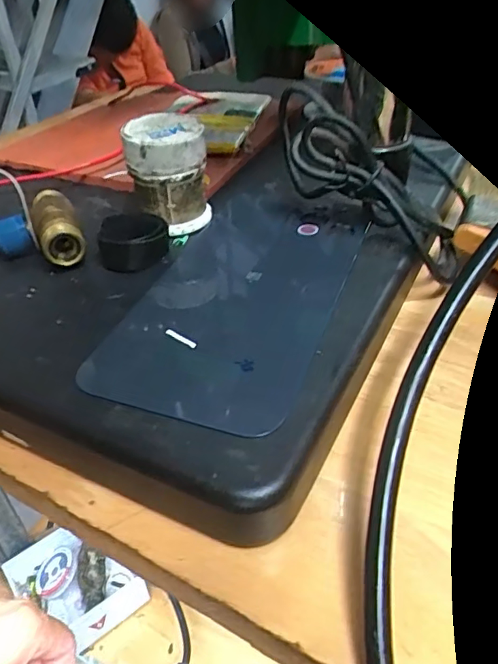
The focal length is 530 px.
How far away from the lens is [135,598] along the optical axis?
20.21 inches

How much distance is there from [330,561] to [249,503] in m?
0.028

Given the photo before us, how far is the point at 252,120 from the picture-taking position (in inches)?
11.78

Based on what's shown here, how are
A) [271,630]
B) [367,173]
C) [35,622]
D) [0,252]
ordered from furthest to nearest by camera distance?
1. [35,622]
2. [0,252]
3. [367,173]
4. [271,630]

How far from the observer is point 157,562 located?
0.465 feet

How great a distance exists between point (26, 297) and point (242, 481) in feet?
0.401

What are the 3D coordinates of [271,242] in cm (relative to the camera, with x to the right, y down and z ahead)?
(1.0, -4.1, 23.9)

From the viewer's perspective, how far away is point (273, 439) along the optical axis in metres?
0.143

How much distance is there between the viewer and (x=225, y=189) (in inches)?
10.24

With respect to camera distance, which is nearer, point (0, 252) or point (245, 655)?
point (0, 252)

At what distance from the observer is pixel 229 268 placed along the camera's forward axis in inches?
9.81

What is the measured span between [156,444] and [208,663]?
1.398ft

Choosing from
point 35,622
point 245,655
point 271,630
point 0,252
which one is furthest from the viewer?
point 245,655

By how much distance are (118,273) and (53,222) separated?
0.109 ft

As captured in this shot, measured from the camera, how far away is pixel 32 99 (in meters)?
1.041

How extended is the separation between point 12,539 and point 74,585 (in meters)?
0.078

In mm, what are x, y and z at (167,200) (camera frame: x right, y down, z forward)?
(-34, -55, 220)

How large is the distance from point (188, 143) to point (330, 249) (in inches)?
2.98

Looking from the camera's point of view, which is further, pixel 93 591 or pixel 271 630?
pixel 93 591

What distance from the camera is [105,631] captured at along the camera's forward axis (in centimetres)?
50.3

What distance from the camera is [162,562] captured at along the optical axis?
0.141 metres

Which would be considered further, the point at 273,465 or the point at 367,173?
the point at 367,173

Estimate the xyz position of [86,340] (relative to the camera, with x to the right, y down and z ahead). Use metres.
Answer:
(-0.056, 0.003, 0.181)
